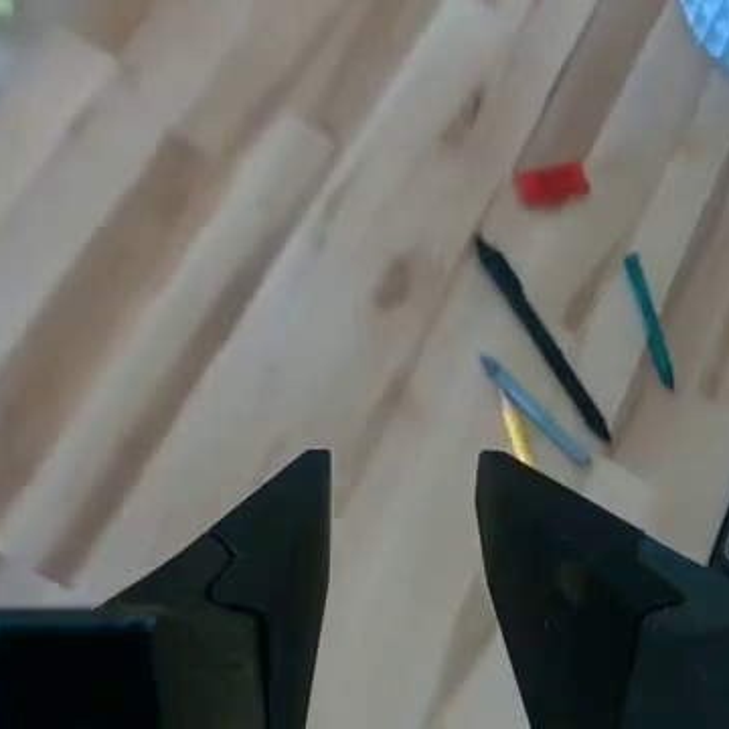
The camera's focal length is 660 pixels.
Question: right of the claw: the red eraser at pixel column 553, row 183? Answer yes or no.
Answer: yes

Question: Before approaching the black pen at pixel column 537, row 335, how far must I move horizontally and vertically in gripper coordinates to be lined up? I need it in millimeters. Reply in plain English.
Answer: To center the black pen at pixel column 537, row 335 on the tool axis, the gripper moves 98 millimeters right and 59 millimeters down.

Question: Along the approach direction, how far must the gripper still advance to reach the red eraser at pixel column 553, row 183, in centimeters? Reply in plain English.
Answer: Looking down the gripper's axis, the fingertips are behind the red eraser at pixel column 553, row 183 by 33.0 centimeters.

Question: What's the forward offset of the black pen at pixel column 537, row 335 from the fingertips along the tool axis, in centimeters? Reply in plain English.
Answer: The remaining forward travel before the fingers are even with the black pen at pixel column 537, row 335 is 28.1 centimeters.

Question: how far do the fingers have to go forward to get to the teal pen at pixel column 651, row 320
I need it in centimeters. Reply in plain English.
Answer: The approach depth from the fingertips to the teal pen at pixel column 651, row 320 is about 30.2 centimeters.

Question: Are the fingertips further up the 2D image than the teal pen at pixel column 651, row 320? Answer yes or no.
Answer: No.

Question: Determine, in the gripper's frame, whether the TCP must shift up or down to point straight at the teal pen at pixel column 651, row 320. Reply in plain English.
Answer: In the gripper's frame, pointing straight at the teal pen at pixel column 651, row 320 requires the gripper to move down.

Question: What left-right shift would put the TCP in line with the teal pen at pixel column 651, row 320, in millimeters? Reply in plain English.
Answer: The lateral offset of the teal pen at pixel column 651, row 320 from the gripper fingertips is 175 millimeters right.

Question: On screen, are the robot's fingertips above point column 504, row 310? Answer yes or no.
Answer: No.

